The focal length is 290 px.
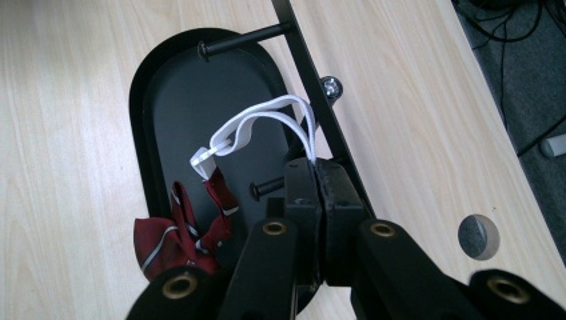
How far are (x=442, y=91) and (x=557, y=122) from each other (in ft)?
3.832

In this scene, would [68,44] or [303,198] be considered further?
[68,44]

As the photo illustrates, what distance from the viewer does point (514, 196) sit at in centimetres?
32.3

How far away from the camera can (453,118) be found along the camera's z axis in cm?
33.4

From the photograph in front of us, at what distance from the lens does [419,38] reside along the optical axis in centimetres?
35.1

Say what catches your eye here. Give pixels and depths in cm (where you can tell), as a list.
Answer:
- tray [143,100]: 30.5 cm
- red bow tie [175,236]

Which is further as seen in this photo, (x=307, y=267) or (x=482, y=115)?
(x=482, y=115)

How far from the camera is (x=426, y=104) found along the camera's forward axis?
0.335 meters

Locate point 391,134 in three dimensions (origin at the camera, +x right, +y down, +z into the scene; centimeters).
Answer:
(12.2, -2.9, 32.4)

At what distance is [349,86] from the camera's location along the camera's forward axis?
13.04 inches

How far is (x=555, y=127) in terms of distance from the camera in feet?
3.640

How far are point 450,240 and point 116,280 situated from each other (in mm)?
339

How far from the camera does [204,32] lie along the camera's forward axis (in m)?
0.302

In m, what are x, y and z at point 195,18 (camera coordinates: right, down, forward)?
(-0.100, -0.163, 0.332)

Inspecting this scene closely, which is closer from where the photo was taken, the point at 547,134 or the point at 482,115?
the point at 482,115

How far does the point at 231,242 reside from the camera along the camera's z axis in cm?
28.6

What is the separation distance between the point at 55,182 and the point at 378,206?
329 millimetres

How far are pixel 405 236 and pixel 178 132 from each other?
0.906 feet
